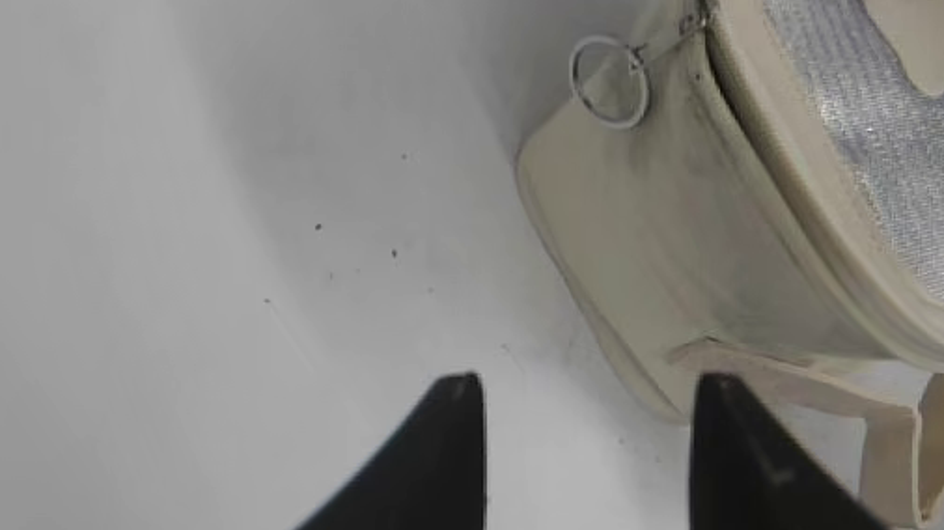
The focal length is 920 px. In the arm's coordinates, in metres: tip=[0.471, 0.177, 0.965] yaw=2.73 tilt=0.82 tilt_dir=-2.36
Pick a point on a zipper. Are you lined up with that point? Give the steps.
Zipper: at (713, 28)
Going straight down, the gripper lands at: (344, 519)
Offset right in the image ≈ 0.064 m
Offset up in the image ≈ 0.119 m
Image right, in the arm's axes = (cos(yaw), sin(yaw)) = (cos(2.73), sin(2.73)) = (-0.916, 0.400)
Image up, in the arm's axes = (-sin(yaw), cos(yaw)) = (-0.400, -0.916)
Move = offset right × image right + offset up × image up = 0.064 × (-0.916, 0.400) + 0.119 × (-0.400, -0.916) = (-0.106, -0.083) m
Goal = tip + move = (0.471, 0.177) + (-0.106, -0.083) = (0.365, 0.094) m
Length of the move = √((-0.106)² + (-0.083)²) = 0.135 m
Lined up (within 0.02 m)? 0.135 ≥ 0.02, so no
